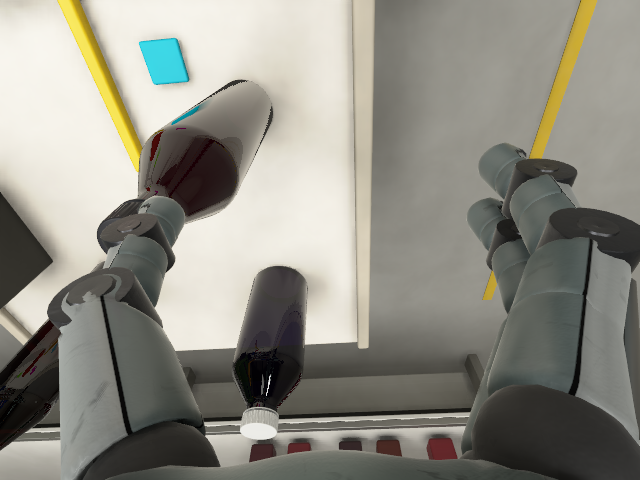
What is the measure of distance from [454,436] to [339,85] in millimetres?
1546

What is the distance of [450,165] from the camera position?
1.26 m

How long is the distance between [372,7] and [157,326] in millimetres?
383

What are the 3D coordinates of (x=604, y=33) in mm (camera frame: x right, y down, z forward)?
(933, -677, 997)

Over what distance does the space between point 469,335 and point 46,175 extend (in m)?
2.11

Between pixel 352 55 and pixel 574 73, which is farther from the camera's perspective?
pixel 574 73

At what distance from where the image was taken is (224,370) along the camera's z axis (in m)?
2.15

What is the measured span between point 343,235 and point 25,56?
47.5cm

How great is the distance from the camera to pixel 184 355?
6.719 ft

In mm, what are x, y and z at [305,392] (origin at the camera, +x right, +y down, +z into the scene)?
(-97, 1022, 2037)

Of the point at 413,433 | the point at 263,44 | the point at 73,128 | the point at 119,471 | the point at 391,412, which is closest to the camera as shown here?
the point at 119,471

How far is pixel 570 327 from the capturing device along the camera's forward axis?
46 millimetres

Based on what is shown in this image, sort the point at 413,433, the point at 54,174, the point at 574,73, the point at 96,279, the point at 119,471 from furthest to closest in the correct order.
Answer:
the point at 413,433
the point at 574,73
the point at 54,174
the point at 96,279
the point at 119,471

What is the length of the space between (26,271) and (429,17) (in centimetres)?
122.5

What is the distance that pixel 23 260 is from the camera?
0.50 meters

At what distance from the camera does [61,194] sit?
0.47 m

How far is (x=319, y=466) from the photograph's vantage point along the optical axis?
0.03 m

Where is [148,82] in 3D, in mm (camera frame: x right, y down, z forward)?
(-216, -198, 383)

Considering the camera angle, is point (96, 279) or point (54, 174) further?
point (54, 174)

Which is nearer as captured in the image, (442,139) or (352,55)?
(352,55)

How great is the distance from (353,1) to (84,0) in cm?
29.6

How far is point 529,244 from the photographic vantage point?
0.08 meters

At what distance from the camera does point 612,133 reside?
1.19 metres
